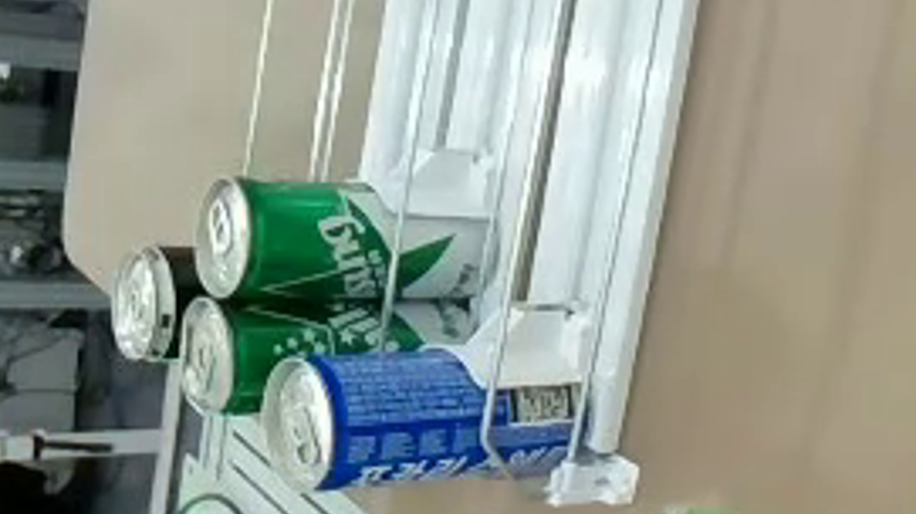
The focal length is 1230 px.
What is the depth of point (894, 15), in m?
0.41
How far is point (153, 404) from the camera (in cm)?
314.4
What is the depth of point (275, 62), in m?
0.78
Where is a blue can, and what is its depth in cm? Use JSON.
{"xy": [353, 421], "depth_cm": 45.0}
